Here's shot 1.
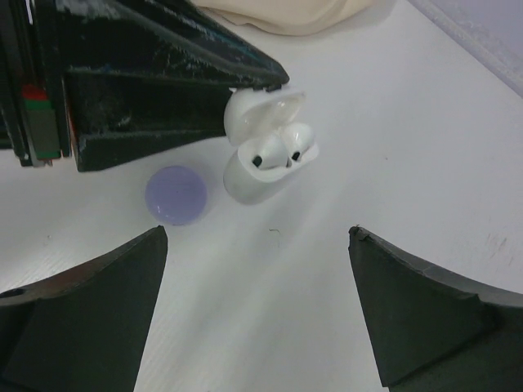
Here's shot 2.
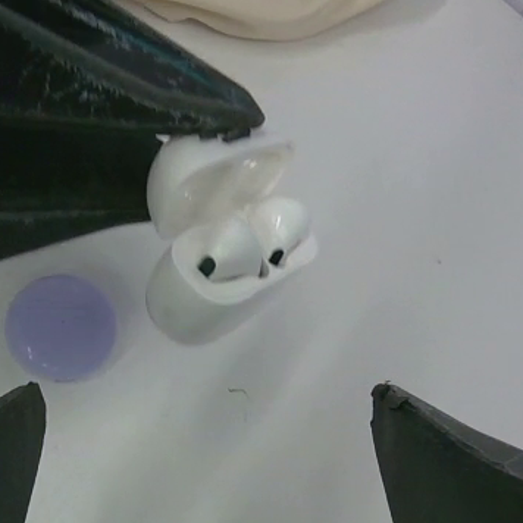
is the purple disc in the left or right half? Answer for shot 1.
left
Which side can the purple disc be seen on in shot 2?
left
